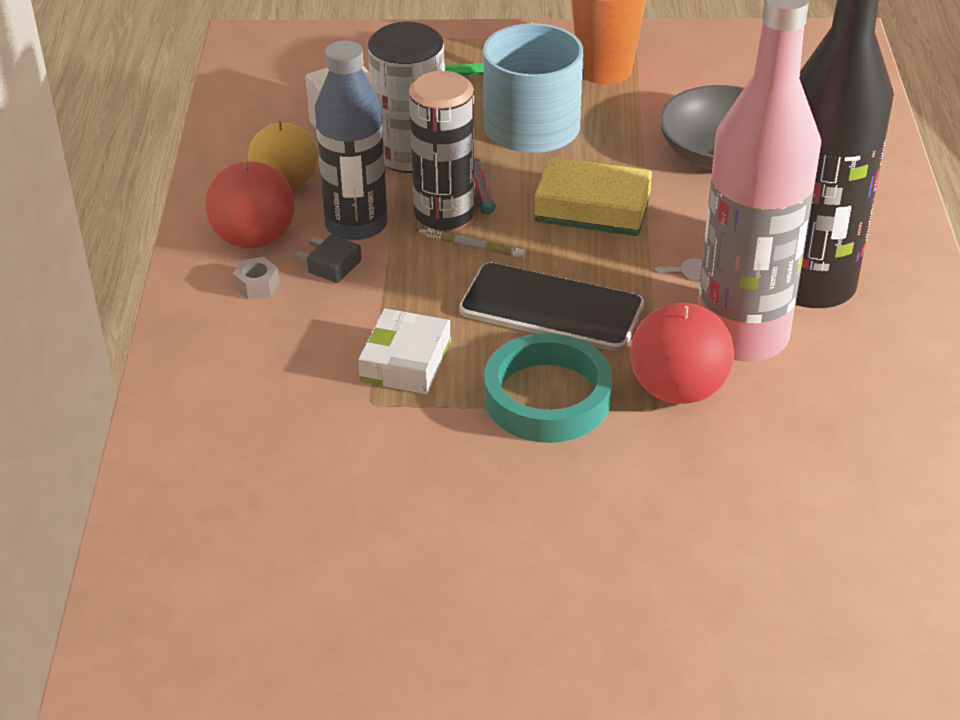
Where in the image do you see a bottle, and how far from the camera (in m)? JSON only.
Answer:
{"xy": [350, 147], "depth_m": 1.347}

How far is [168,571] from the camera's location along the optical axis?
113.6 centimetres

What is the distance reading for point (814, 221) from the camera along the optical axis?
1.283m

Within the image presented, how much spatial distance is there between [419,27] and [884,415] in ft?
1.733

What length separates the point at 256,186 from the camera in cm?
136.0

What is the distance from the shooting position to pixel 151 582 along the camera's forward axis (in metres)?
1.129

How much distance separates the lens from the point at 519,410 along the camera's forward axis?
1218mm

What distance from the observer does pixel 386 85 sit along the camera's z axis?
1.422 m

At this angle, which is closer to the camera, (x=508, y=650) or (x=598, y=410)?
(x=508, y=650)

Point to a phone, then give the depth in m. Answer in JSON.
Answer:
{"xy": [552, 306], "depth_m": 1.331}

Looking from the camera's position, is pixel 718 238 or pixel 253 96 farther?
pixel 253 96

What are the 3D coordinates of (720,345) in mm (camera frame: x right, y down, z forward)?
(179, -11, 1217)

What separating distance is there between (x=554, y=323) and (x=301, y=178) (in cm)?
28.1

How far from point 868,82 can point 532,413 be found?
1.144ft

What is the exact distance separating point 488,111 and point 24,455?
0.592m

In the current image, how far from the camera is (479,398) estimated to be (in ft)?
4.144

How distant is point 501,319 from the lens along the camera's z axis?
1.321 metres

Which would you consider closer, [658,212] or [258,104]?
[658,212]

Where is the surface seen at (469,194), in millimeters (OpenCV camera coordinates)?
(-9, -142, 1403)
